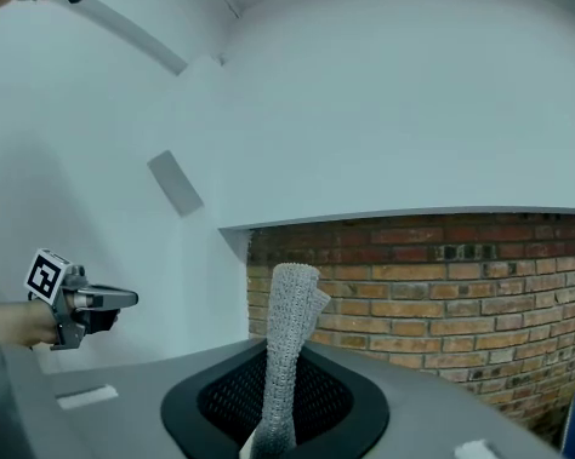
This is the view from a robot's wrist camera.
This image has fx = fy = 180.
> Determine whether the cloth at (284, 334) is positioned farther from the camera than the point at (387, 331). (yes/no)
No.
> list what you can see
A grey cloth, a black mesh container, a grey tabletop, a brick wall, pale walls and a device with a black-and-white marker.
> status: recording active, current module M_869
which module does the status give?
The status gives module M_869.
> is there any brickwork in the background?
Yes, there's a brick wall in the background.
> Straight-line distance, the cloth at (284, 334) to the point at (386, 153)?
50.8 centimeters.
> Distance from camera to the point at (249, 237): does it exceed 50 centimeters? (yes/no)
Yes.
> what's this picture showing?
A wide-angle view of a grey textured cloth hanging over a black mesh container on a grey surface, with a pale wall and brickwork behind and a gripper device with a square marker at the left.
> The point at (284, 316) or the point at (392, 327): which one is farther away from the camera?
The point at (392, 327).
